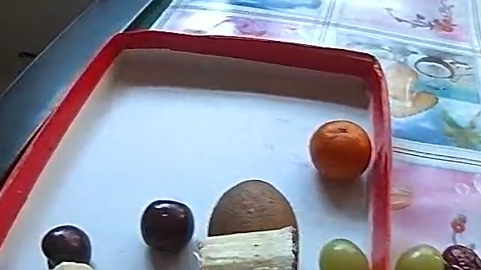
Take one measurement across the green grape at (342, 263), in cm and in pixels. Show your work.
Actual span ≈ 2.3 cm
Edge pixels: (318, 263), (368, 263)
Span in the image = 368 - 318 = 50 px
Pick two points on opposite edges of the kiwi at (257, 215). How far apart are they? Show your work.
Actual span ≈ 3.8 cm
Edge pixels: (217, 202), (298, 229)
Span in the image = √((298 - 217)² + (229 - 202)²) = 85 px
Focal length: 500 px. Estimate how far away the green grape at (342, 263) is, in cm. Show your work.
Distance = focal length · actual span / span in the image = 500 · 2.3 / 50 = 23.0 cm
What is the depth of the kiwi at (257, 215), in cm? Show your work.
Distance = focal length · actual span / span in the image = 500 · 3.8 / 85 = 22.4 cm
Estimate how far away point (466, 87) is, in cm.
35.1
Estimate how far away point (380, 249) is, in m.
0.224
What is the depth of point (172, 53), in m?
0.354
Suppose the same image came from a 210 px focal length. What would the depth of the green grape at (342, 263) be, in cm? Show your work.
Distance = focal length · actual span / span in the image = 210 · 2.3 / 50 = 9.7 cm
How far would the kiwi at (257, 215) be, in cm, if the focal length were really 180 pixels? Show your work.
Distance = focal length · actual span / span in the image = 180 · 3.8 / 85 = 8.0 cm
